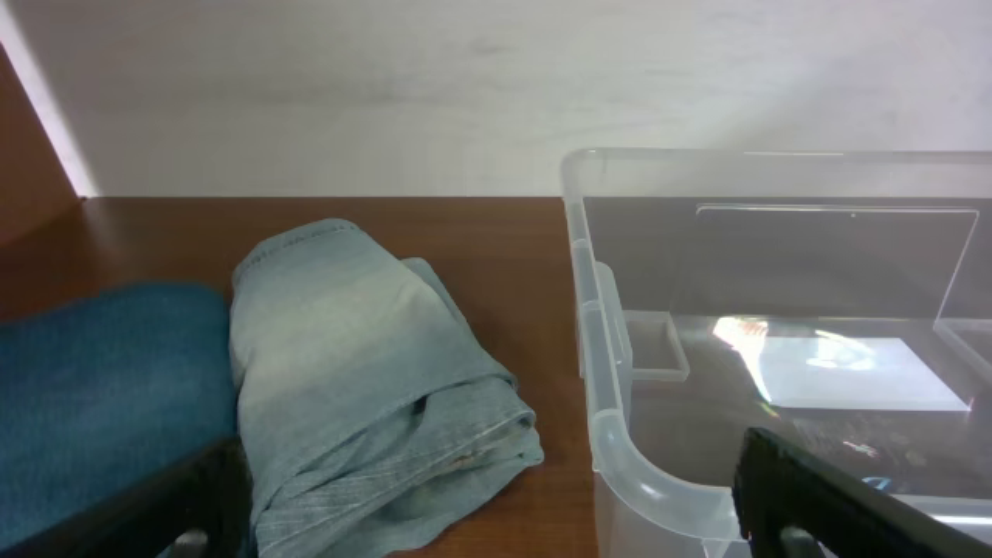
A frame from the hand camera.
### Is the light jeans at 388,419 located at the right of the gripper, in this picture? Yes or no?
no

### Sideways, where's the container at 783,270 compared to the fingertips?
It comes to 21.6 centimeters right.

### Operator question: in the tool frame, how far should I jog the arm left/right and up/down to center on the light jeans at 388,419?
Move 5.6 centimeters left and 10.7 centimeters down.

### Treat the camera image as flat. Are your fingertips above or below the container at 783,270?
In the camera image, the fingertips are below the container at 783,270.

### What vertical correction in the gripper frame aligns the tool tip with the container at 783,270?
You'd move 8.8 centimeters down.

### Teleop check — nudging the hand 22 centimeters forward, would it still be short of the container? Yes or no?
yes

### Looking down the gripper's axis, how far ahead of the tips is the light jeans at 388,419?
13.1 centimeters from the fingertips.

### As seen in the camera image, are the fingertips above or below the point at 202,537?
The fingertips appear above the point at 202,537 in the camera image.

